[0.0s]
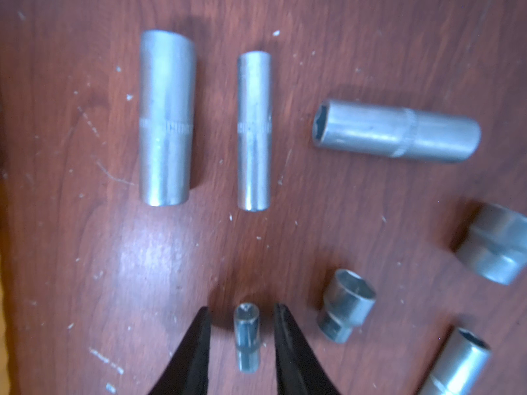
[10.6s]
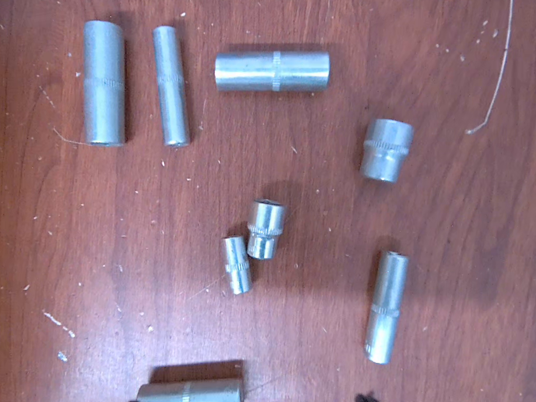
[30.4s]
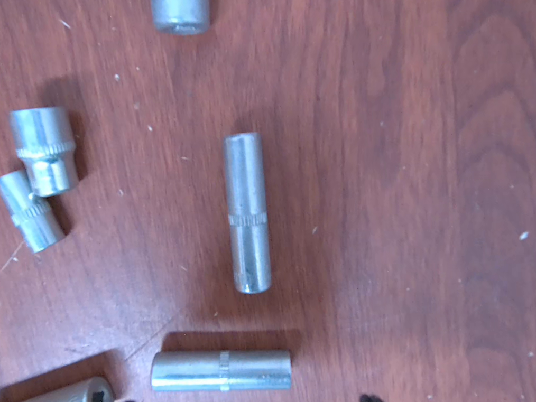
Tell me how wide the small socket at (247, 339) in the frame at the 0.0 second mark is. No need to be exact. 1 cm
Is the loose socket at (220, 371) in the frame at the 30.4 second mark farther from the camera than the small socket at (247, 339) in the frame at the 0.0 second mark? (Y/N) Y
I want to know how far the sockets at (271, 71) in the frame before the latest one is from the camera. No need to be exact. 15 cm
